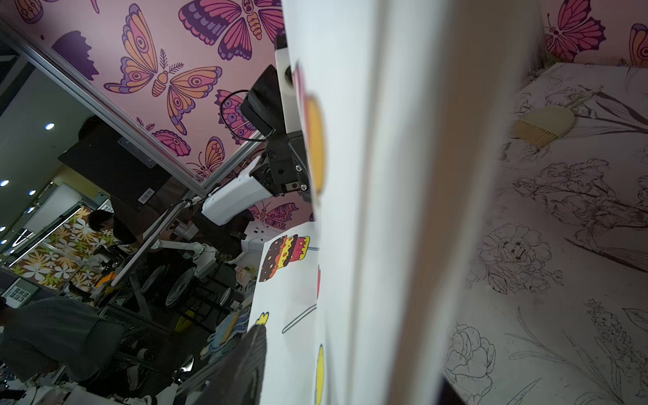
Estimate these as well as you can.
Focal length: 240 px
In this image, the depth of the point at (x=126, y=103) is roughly 25.0 in.
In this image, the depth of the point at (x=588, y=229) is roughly 16.0 in.
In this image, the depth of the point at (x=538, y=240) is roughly 17.5 in.
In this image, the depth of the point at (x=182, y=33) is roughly 23.1 in.
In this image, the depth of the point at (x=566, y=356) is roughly 13.4 in.
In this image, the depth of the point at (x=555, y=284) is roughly 15.5 in.
